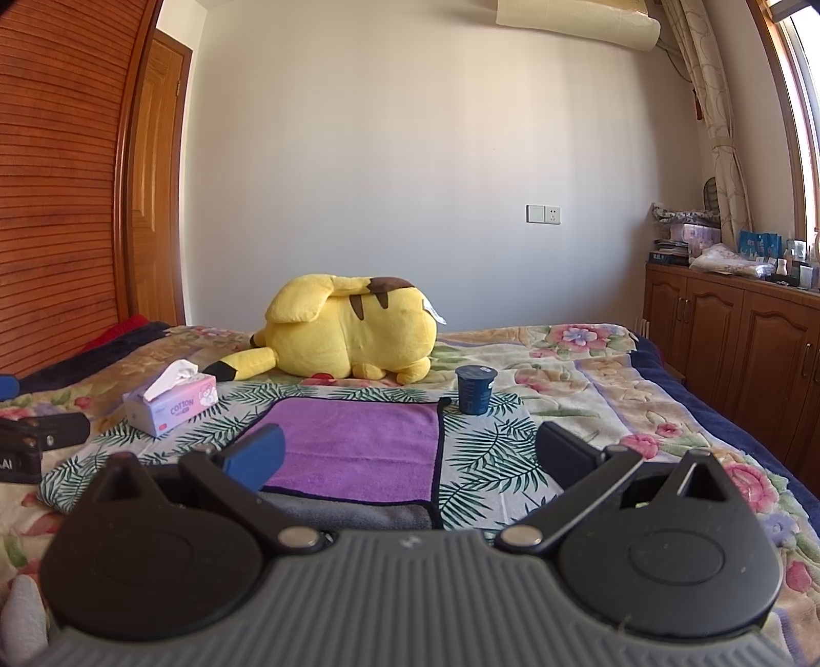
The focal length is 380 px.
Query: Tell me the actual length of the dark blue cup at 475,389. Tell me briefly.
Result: Roughly 8.0 cm.
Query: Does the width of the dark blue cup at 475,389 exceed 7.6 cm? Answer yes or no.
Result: no
